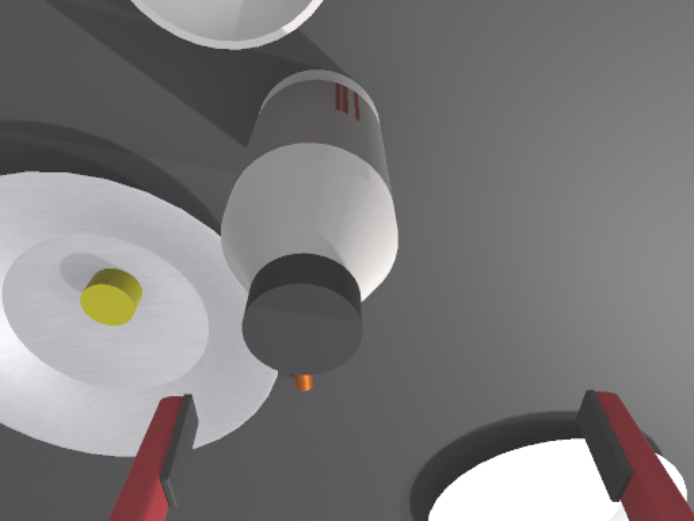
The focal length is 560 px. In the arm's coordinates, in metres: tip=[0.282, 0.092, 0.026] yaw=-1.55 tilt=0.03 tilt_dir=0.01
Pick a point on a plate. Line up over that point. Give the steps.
Plate: pixel (132, 362)
Going straight down, the gripper lands at: (376, 276)
Gap right in the image ≈ -0.134 m
Gap up in the image ≈ -0.133 m
Image right, in the arm's axes = (cos(yaw), sin(yaw)) = (cos(-1.55), sin(-1.55)) = (0.021, -1.000)
Image up, in the arm's axes = (-sin(yaw), cos(yaw)) = (1.000, 0.021)
Move = gap right × image right + gap up × image up = -0.134 × (0.021, -1.000) + (-0.133) × (1.000, 0.021) = (-0.136, 0.131) m
Target = tip + move = (0.282, 0.092) + (-0.136, 0.131) = (0.146, 0.223) m
Distance to move = √((-0.136)² + 0.131²) = 0.189 m
Lined up to begin with (within 0.02 m)? 0.189 ≥ 0.02, so no
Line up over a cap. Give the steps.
Cap: pixel (111, 297)
Going straight down, the gripper lands at: (376, 276)
Gap right in the image ≈ -0.127 m
Gap up in the image ≈ -0.074 m
Image right, in the arm's axes = (cos(yaw), sin(yaw)) = (cos(-1.55), sin(-1.55)) = (0.021, -1.000)
Image up, in the arm's axes = (-sin(yaw), cos(yaw)) = (1.000, 0.021)
Move = gap right × image right + gap up × image up = -0.127 × (0.021, -1.000) + (-0.074) × (1.000, 0.021) = (-0.077, 0.125) m
Target = tip + move = (0.282, 0.092) + (-0.077, 0.125) = (0.205, 0.217) m
Distance to move = √((-0.077)² + 0.125²) = 0.147 m
Lined up to begin with (within 0.02 m)? 0.147 ≥ 0.02, so no
